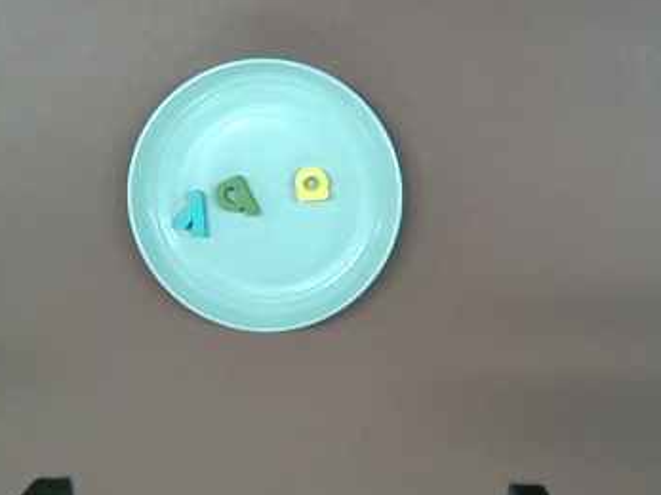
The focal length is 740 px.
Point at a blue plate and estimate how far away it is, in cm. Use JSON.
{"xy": [258, 122], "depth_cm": 54.5}
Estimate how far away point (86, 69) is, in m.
0.548
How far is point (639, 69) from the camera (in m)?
0.545
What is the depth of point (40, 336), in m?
0.577
